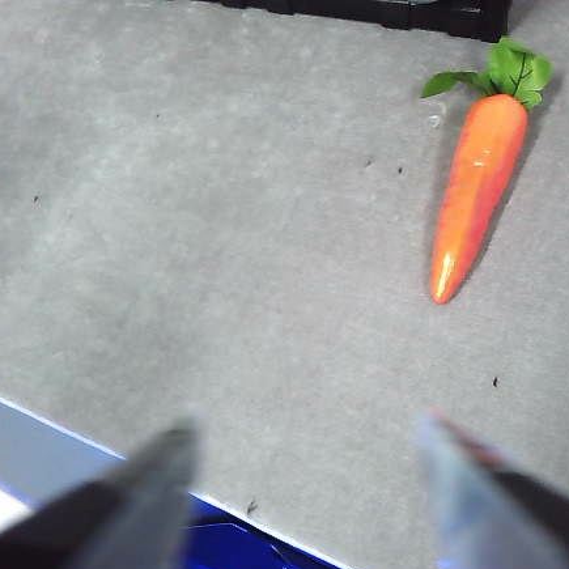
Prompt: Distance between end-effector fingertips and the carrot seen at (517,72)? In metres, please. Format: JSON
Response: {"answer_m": 0.342}

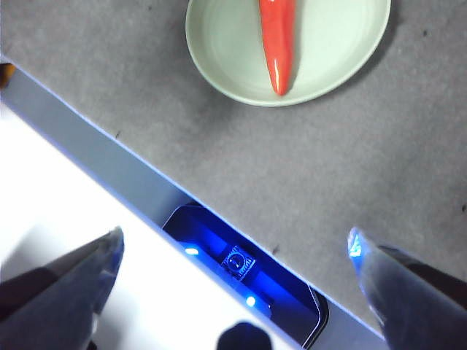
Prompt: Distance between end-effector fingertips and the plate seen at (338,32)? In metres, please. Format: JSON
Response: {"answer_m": 0.270}

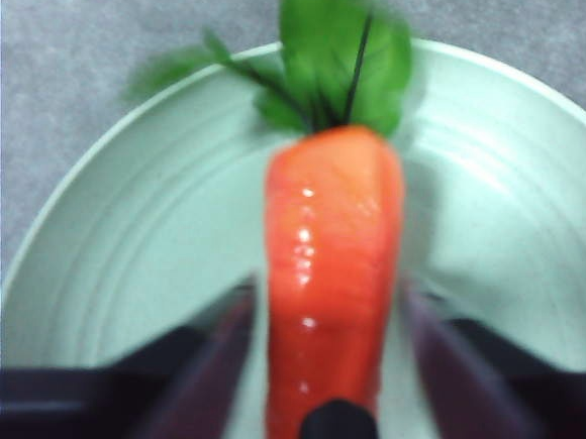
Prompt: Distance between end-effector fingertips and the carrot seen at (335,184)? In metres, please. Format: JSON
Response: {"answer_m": 0.035}

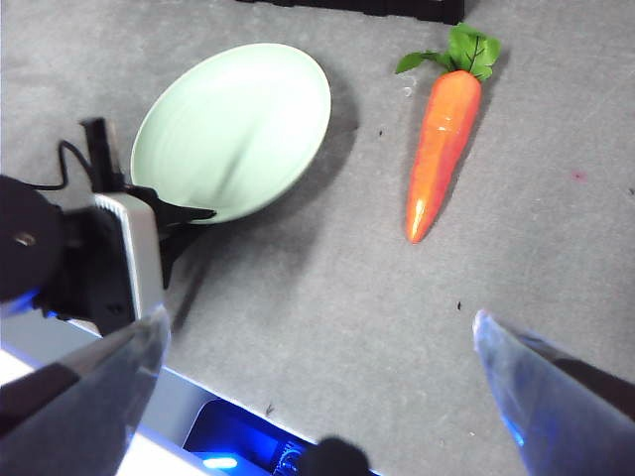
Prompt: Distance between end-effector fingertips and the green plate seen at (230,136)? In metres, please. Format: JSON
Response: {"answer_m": 0.341}

